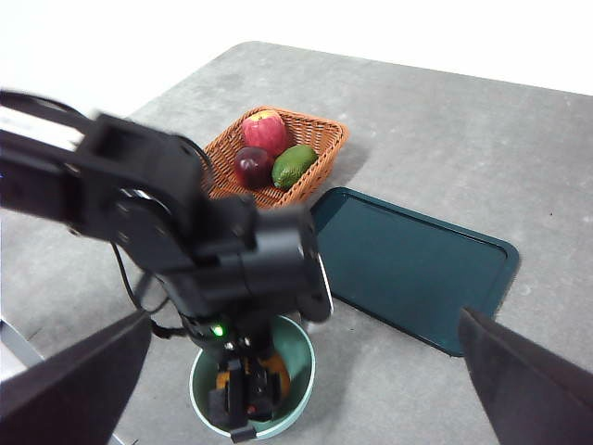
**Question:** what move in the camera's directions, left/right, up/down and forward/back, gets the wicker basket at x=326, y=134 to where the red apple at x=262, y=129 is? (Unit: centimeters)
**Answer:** 9.8 centimeters left, 0.8 centimeters up, 0.3 centimeters back

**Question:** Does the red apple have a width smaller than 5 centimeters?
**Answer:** no

